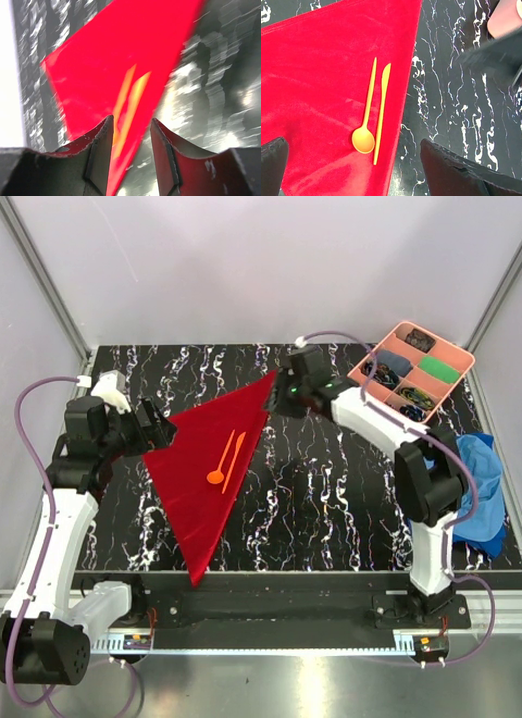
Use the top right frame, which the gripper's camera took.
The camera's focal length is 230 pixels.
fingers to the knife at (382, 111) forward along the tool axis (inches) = 7.2
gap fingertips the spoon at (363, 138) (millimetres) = 233
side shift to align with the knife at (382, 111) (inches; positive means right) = +1.7
